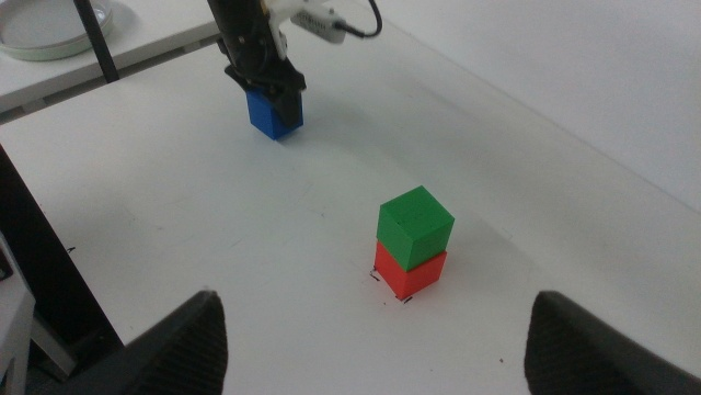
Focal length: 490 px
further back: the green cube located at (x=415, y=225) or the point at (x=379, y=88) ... the point at (x=379, y=88)
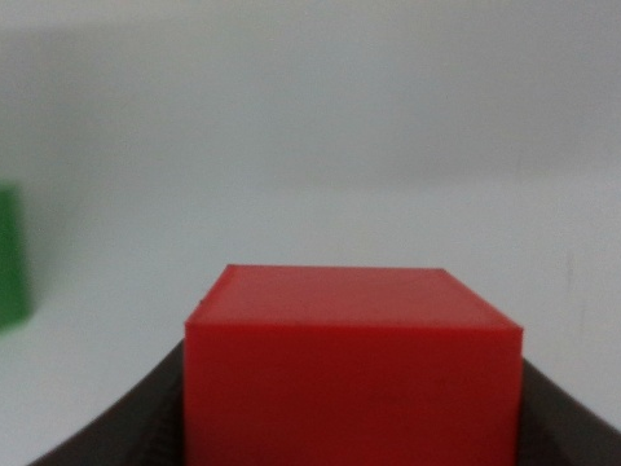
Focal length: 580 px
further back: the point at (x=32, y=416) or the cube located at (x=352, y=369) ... the point at (x=32, y=416)
